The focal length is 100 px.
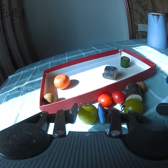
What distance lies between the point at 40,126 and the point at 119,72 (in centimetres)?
26.5

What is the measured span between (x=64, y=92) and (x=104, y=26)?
3.405 ft

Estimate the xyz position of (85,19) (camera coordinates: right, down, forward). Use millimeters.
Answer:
(6, -750, 938)

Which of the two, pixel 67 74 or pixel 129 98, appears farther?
pixel 67 74

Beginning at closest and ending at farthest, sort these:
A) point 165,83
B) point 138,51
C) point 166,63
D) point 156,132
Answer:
point 156,132, point 165,83, point 166,63, point 138,51

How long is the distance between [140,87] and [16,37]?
124.2 cm

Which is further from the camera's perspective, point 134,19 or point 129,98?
point 134,19

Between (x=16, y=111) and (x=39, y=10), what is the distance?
4.122ft

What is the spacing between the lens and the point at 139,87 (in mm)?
172

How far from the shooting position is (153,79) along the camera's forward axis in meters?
0.219

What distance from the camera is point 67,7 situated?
0.856 meters

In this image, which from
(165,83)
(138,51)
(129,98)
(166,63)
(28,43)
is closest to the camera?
(129,98)

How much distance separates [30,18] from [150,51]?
4.477 ft

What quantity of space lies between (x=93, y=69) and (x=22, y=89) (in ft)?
0.904

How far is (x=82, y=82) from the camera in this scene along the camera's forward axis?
0.886 ft

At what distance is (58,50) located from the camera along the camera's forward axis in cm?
117.4

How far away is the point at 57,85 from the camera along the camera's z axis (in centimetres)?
24.4

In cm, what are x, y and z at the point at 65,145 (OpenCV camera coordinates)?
(-1.1, 3.7, 4.9)

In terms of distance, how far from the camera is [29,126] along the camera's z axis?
0.205 feet

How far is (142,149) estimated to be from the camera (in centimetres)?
3.8

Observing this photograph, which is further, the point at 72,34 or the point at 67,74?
the point at 72,34

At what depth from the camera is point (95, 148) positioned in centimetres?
4.7

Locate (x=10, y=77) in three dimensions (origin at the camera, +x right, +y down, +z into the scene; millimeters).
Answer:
(-440, -33, 450)
